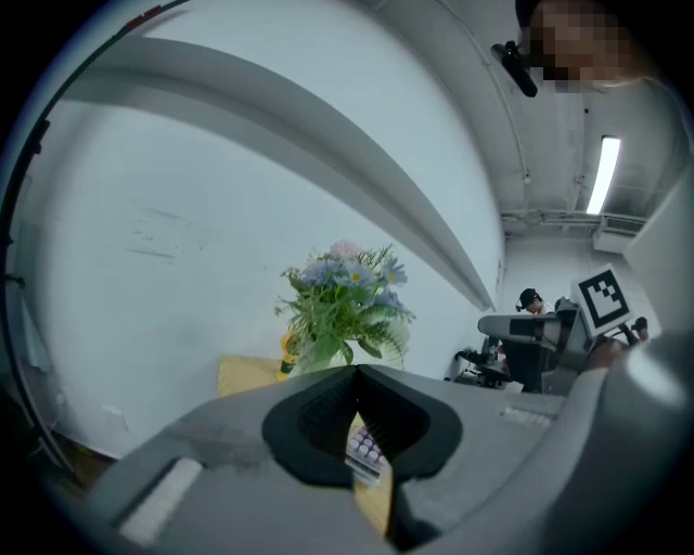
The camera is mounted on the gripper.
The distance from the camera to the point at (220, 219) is 0.344 m.
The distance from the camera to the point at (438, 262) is 1.011 m.
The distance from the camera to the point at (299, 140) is 0.428 m.
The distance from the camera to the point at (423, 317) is 0.956 m.
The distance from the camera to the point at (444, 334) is 1.206 m.
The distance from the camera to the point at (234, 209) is 0.361 m.
